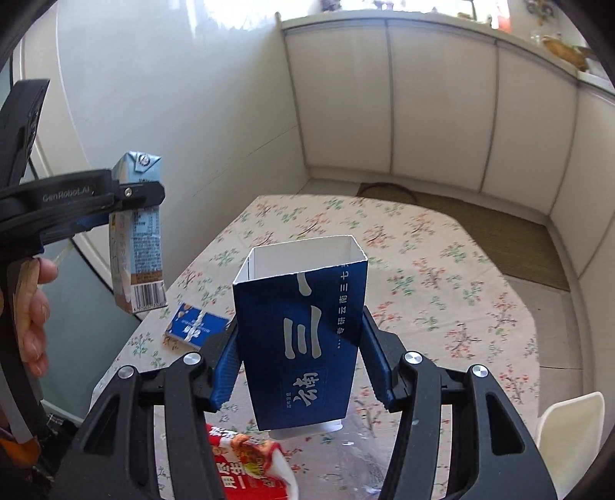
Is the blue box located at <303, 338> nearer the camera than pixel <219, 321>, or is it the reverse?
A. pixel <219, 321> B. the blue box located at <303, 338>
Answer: B. the blue box located at <303, 338>
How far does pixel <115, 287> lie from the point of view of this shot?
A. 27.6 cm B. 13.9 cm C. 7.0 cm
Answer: B. 13.9 cm
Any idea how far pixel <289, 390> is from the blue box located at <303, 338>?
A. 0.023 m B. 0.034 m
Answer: B. 0.034 m
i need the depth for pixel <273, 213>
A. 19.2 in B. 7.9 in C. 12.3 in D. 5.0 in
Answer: A. 19.2 in
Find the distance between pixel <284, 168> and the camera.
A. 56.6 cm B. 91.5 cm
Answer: B. 91.5 cm
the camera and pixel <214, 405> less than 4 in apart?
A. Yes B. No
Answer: A. Yes
